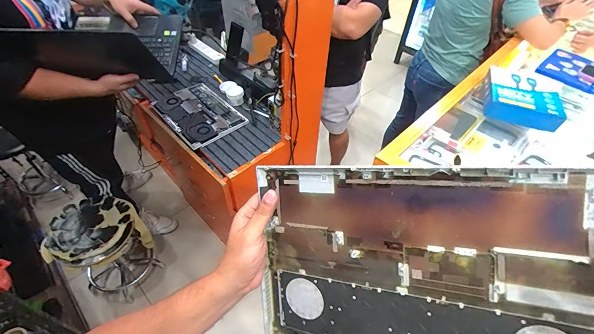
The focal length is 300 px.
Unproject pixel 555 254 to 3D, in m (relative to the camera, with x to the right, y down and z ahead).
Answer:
(0.223, 0.075, 0.255)

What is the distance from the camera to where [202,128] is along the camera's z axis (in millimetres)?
1186

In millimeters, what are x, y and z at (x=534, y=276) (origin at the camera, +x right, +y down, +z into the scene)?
(214, 98, 266)

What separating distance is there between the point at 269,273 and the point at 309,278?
0.058 metres

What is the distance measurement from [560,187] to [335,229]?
0.211 metres

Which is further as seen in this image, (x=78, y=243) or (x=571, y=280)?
(x=78, y=243)

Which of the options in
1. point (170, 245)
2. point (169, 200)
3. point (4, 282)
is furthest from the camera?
point (169, 200)

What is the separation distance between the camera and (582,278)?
0.250 meters

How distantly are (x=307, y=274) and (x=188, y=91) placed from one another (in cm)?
122.3

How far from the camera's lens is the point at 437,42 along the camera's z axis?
52.44 inches

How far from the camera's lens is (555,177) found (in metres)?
0.246

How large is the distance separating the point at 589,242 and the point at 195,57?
167.0 cm

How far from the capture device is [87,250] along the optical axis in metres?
1.191

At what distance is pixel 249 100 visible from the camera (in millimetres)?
1323

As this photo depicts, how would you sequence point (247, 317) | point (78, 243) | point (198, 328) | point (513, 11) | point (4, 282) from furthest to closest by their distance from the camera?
point (247, 317)
point (78, 243)
point (513, 11)
point (4, 282)
point (198, 328)

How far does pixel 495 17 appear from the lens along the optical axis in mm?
1149

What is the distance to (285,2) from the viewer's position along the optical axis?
0.780 meters

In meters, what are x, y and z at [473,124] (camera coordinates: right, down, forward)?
(0.481, -0.116, 0.803)

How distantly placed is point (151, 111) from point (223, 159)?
0.478 meters

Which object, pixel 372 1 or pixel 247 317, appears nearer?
pixel 372 1

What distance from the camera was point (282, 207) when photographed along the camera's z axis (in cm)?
38.5

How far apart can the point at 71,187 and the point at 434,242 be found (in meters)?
2.296

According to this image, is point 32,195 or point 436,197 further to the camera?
point 32,195
